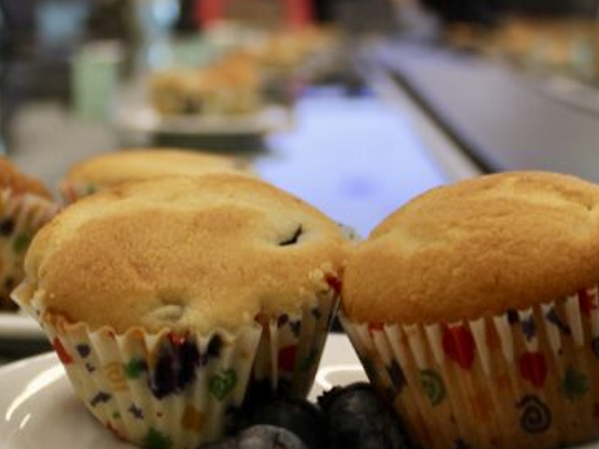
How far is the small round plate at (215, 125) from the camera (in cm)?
169.6
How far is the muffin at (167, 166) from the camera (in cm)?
82.3
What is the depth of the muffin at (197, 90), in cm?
189.0
